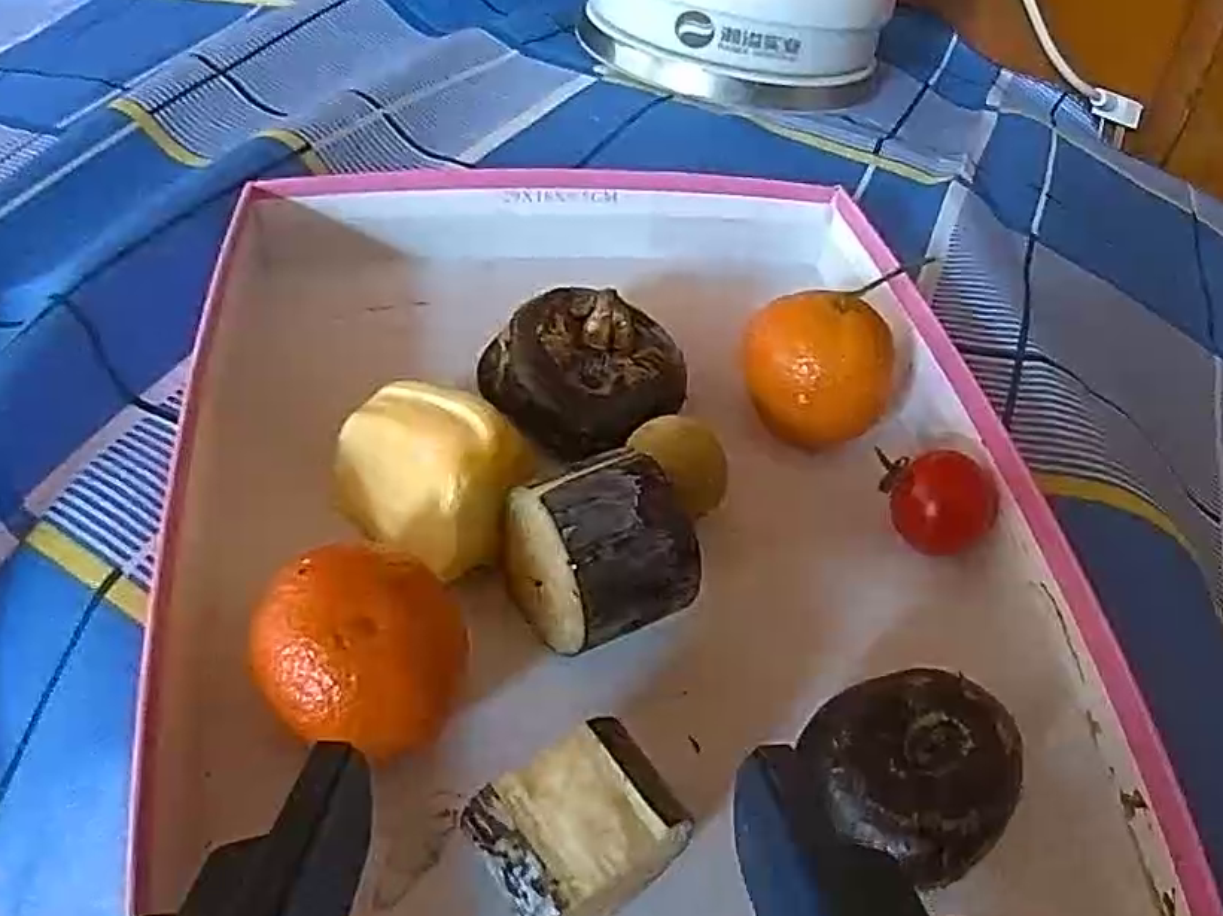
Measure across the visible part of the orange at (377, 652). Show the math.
True size: about 3.8 cm
Opposite edges: (251, 620), (463, 674)
Size in pixels = sqrt((463 - 251)^2 + (674 - 620)^2) = 219 px
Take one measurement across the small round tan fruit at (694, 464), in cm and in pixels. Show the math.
True size: about 2.4 cm
Opposite edges: (654, 419), (724, 498)
Size in pixels = sqrt((724 - 654)^2 + (498 - 419)^2) = 106 px
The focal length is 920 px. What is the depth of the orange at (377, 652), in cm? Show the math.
Distance = focal length * true size / size in pixels = 920 * 3.8 / 219 = 16.0 cm
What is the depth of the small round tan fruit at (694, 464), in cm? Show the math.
Distance = focal length * true size / size in pixels = 920 * 2.4 / 106 = 20.8 cm
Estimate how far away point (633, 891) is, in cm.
14.6
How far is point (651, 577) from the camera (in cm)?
16.9
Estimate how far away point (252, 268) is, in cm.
24.7
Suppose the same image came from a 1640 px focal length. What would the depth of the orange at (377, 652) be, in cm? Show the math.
Distance = focal length * true size / size in pixels = 1640 * 3.8 / 219 = 28.5 cm
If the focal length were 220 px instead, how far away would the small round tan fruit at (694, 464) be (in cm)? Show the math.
Distance = focal length * true size / size in pixels = 220 * 2.4 / 106 = 5.0 cm
